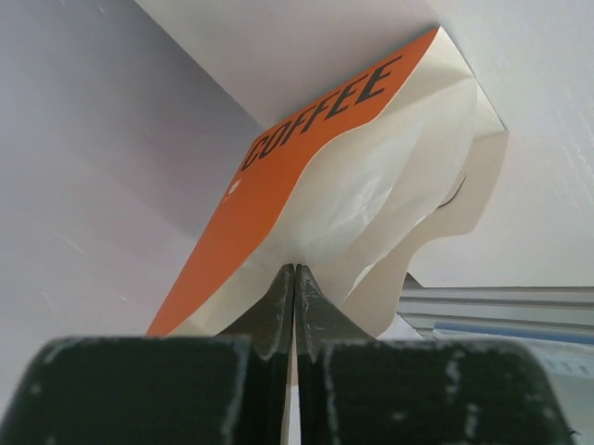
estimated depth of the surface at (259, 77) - 181 millimetres
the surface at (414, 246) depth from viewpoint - 149 millimetres
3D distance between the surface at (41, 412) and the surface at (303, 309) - 68 millimetres
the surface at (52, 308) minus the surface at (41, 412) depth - 151 millimetres
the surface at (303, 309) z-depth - 94 millimetres
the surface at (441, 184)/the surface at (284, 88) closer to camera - the surface at (441, 184)
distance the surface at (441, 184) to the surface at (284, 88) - 90 millimetres
